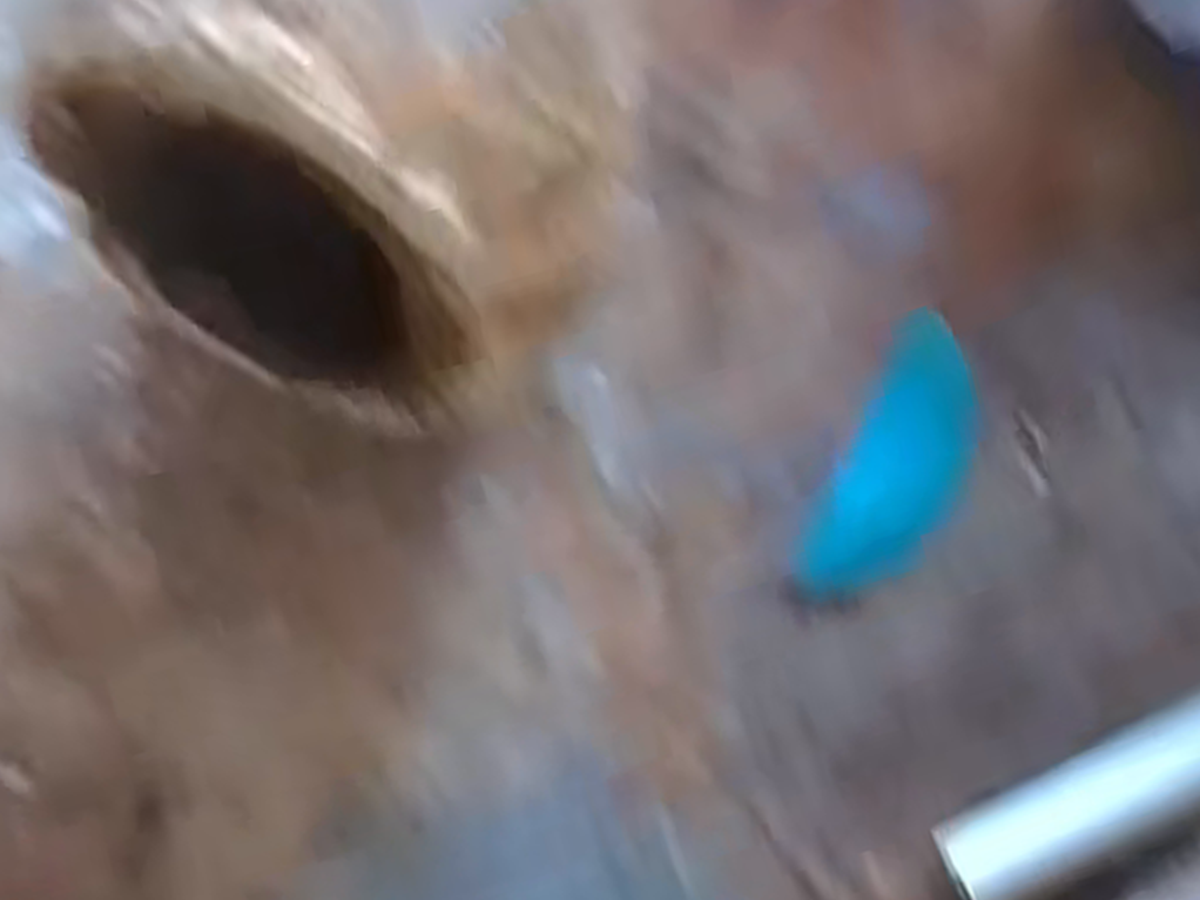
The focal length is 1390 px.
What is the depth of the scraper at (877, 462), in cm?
55.1
